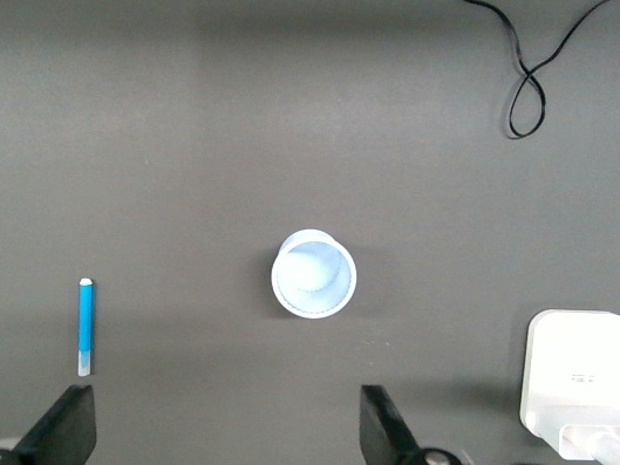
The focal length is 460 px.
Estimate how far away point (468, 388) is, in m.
0.593
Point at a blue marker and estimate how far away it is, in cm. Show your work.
Pixel: (84, 286)
Endpoints: (84, 375), (86, 278)
Span in the image = √((86 − 84)² + (375 − 278)²) = 97 px
True span ≈ 13.6 cm
Distance = focal length × true span / span in the image = 460 × 13.6 / 97 = 64.5 cm
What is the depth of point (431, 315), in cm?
58.3
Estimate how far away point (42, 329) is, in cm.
61.5
